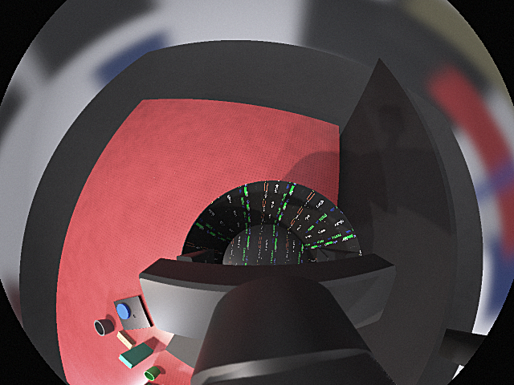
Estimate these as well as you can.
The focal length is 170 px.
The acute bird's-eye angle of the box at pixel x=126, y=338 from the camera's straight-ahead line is 61°.
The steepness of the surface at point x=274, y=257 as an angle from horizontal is 0°.
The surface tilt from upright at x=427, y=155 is 0°.
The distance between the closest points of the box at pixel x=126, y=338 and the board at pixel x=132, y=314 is 1.7 cm.
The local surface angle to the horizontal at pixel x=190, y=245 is 90°.
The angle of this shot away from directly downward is 23°.
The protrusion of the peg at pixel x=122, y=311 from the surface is 1.2 cm.
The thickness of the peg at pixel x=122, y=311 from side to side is 4.9 cm.
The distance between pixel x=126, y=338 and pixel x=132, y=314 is 10.2 cm.
